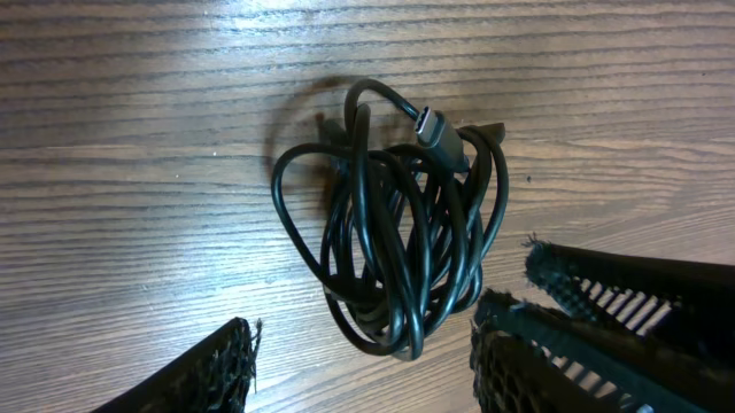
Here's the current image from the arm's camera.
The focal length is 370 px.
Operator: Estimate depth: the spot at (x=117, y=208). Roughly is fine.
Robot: The spot at (x=117, y=208) appears at a camera distance of 7 inches.
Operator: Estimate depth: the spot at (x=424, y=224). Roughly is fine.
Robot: The spot at (x=424, y=224) appears at a camera distance of 5 inches.
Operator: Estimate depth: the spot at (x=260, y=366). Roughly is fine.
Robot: The spot at (x=260, y=366) appears at a camera distance of 10 inches.
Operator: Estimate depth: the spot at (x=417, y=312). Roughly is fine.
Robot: The spot at (x=417, y=312) appears at a camera distance of 5 inches.
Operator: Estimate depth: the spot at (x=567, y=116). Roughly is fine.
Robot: The spot at (x=567, y=116) appears at a camera distance of 10 inches.
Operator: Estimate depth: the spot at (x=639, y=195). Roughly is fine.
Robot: The spot at (x=639, y=195) appears at a camera distance of 13 inches.
